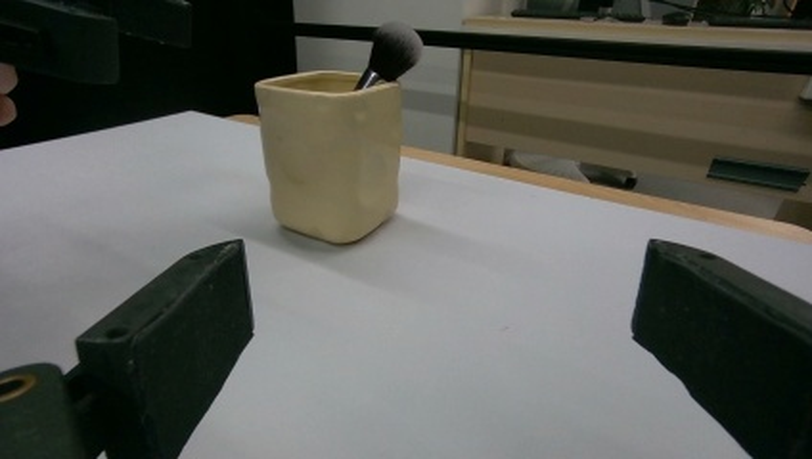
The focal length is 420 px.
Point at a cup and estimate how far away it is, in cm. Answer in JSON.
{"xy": [328, 125], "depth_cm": 26.0}
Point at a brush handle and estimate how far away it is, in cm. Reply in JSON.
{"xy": [370, 77], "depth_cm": 30.0}
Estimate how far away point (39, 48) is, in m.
0.15
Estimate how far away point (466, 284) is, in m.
0.27
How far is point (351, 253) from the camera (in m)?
0.30
